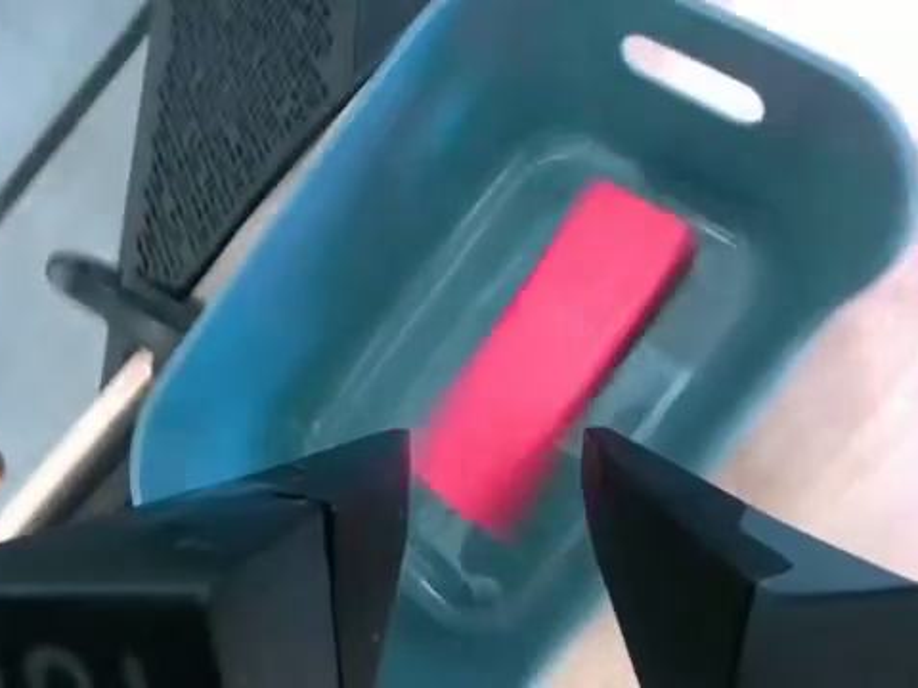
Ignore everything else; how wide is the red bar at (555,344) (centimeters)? 3.3 centimeters
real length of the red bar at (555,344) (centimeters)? 9.5 centimeters
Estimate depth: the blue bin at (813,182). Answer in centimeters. 12.7 centimeters
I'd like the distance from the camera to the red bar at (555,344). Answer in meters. 0.163 meters
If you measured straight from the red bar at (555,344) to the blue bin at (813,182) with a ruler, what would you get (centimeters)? 6.8 centimeters
